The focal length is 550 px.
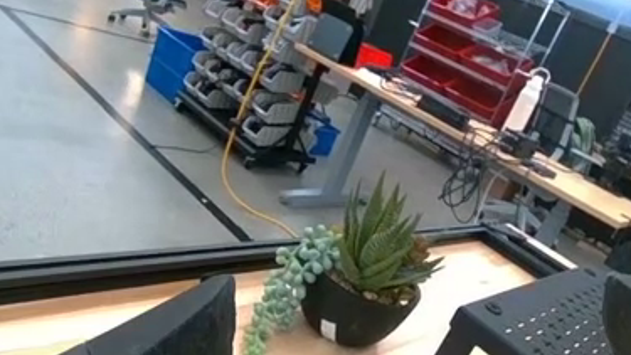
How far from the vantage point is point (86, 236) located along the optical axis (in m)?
2.079

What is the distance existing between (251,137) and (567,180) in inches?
72.49

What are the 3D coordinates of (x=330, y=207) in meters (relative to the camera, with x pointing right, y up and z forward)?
(0.100, -0.184, 3.275)

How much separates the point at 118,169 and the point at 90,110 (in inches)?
28.78

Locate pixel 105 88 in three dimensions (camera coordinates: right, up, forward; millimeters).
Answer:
(-1311, 557, 3640)

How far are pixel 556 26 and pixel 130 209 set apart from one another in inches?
140.92

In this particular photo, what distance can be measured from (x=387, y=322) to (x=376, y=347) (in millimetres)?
43

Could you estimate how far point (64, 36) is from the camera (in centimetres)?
442.8

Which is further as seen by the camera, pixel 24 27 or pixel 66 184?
pixel 24 27

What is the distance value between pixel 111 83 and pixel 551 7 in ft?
10.984

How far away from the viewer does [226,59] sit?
3.446m

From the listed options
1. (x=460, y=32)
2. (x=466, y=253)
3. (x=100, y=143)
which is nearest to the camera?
(x=466, y=253)

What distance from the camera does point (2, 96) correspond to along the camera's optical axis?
2.988 m

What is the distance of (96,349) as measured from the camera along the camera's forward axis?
7.5cm

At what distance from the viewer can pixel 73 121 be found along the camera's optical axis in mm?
3003

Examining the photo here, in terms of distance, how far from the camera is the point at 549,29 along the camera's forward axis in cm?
430.0

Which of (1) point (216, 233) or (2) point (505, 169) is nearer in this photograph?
(2) point (505, 169)

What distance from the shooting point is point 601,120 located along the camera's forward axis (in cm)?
404.8

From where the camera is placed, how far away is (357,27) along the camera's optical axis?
9.445 feet

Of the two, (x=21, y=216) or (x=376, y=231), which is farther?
(x=21, y=216)

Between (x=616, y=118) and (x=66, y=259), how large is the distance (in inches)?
173.43

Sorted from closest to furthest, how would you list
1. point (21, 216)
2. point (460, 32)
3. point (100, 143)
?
point (21, 216) < point (100, 143) < point (460, 32)

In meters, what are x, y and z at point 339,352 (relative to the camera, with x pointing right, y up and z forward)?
(0.020, -0.141, 0.432)
